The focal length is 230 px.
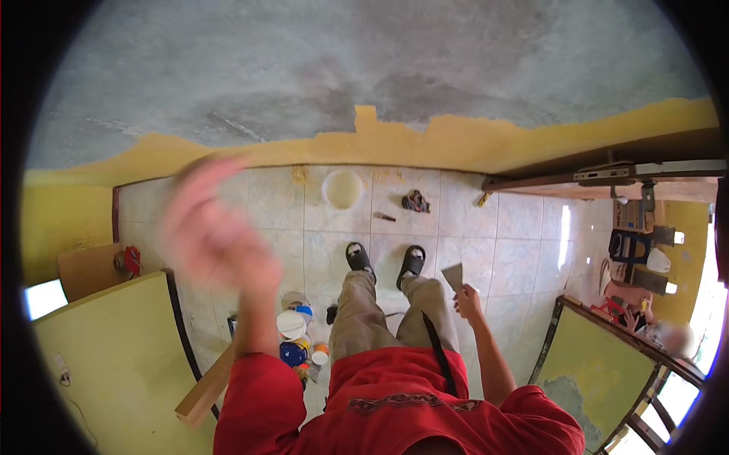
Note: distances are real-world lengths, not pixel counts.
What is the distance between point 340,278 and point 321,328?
39.9 centimetres

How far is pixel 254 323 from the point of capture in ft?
0.776

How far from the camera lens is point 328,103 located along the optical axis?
0.459 metres

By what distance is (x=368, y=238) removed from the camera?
136.9 cm

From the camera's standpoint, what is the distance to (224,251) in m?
1.382

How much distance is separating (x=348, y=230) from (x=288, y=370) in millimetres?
1110

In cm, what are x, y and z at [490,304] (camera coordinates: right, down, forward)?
(76.6, 51.1, 139.2)

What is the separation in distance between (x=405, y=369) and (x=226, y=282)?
4.896 feet

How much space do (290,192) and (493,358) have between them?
132.0 cm

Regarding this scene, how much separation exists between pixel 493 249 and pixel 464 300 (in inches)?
37.12

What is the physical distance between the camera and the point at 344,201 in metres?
1.190

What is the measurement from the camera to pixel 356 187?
118.5 centimetres

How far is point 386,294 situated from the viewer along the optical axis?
1.425m

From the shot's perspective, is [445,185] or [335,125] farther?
[445,185]

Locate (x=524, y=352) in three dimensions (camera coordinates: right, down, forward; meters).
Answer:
(1.255, 1.057, 1.498)

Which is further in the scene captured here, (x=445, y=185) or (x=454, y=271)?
(x=445, y=185)

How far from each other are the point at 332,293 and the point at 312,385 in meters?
0.721

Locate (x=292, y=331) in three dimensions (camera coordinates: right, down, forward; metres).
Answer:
(-0.502, 0.601, 1.211)

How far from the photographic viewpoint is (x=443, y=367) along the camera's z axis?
0.476 metres

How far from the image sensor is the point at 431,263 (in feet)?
4.522
